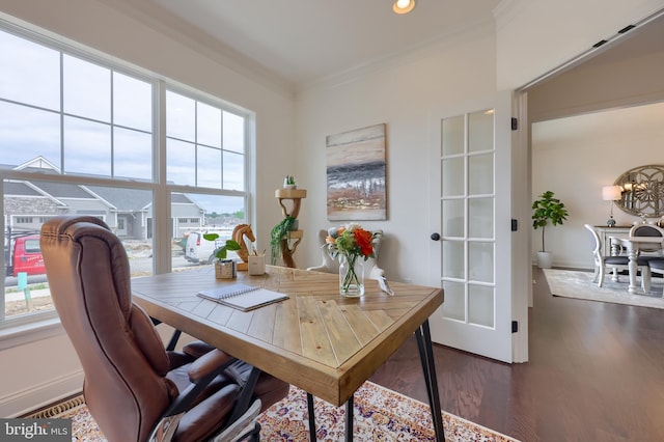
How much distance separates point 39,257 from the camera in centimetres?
182

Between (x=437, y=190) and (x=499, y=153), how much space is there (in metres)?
0.55

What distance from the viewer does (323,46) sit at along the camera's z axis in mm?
2619

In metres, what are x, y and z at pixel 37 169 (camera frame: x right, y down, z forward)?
(-1.90, -0.33, 1.77)

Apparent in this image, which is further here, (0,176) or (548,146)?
(548,146)

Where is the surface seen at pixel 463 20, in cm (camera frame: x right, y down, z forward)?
(109, -167, 227)

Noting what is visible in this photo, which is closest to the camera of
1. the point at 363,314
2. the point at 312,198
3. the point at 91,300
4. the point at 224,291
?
the point at 91,300

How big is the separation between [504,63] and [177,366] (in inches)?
116

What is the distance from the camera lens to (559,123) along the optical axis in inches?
194

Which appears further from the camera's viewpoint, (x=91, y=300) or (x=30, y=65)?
(x=30, y=65)

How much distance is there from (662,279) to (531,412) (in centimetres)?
530

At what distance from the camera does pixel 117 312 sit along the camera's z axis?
28.4 inches

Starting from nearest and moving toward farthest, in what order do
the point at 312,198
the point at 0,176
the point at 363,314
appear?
the point at 363,314 → the point at 0,176 → the point at 312,198

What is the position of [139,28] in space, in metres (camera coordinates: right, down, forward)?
(-1.48, -1.48, 2.10)

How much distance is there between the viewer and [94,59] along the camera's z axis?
1998 mm

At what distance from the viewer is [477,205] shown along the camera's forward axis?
7.64 feet

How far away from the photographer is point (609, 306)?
11.1 feet

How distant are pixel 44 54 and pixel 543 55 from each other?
3356 mm

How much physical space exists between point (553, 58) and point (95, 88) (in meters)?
3.23

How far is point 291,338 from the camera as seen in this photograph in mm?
825

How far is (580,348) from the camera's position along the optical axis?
7.78 ft

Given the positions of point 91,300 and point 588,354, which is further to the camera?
point 588,354

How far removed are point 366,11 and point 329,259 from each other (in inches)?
87.2
